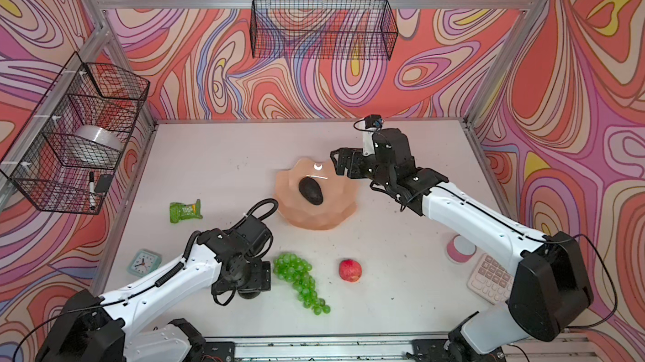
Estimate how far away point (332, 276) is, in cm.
87.5
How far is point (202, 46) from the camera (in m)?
1.05
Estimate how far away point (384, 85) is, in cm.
117.5
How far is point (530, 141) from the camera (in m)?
0.97
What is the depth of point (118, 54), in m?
1.02
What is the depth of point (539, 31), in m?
0.94
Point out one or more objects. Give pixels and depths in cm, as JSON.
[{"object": "side wire basket", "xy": [69, 151], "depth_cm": 72.6}, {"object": "silver tape roll", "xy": [88, 145], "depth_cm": 70.8}, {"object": "back wire basket", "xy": [343, 21], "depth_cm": 100.0}]
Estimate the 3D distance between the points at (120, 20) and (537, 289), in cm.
112.9
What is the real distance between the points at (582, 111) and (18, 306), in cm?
129.7
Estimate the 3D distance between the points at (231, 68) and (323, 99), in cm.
34.3
